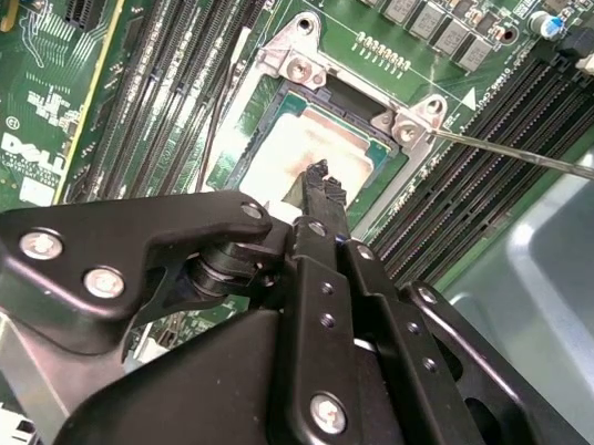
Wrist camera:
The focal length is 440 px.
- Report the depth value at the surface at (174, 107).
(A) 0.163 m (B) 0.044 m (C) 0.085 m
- (A) 0.163 m
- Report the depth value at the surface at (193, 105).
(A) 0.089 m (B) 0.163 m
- (B) 0.163 m
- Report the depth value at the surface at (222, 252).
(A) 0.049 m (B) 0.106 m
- (B) 0.106 m
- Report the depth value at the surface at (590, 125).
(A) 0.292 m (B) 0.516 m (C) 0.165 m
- (C) 0.165 m
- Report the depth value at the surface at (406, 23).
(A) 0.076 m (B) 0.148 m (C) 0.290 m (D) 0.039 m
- (B) 0.148 m
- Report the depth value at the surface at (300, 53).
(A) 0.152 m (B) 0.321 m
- (A) 0.152 m
